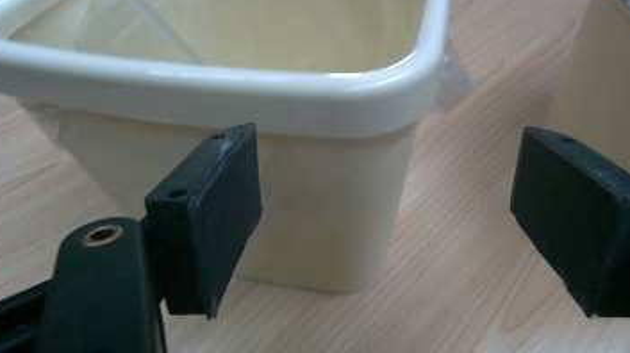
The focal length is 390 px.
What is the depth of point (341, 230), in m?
0.161
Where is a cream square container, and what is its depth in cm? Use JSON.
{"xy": [127, 109], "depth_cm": 11.6}
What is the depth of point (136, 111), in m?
0.116
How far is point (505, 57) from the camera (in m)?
0.367
